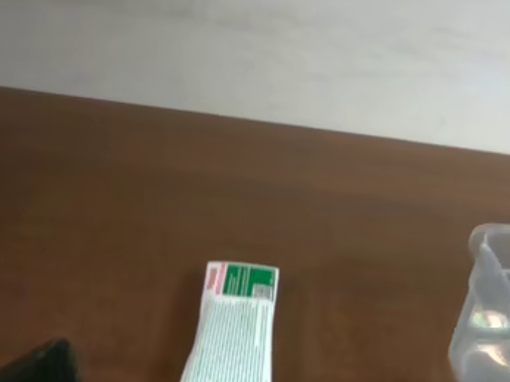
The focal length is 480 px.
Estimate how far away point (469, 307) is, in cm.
30.3
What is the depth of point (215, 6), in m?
0.548
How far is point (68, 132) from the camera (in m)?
0.524
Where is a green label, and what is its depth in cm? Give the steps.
Position in the image: (249, 279)
Endpoints: (225, 278), (273, 284)
Size in the image = sqrt((273 - 225)^2 + (284 - 278)^2) = 48 px
True size ≈ 3.3 cm
Distance from the camera = focal length * true size / size in the image = 480 * 3.3 / 48 = 33.0 cm
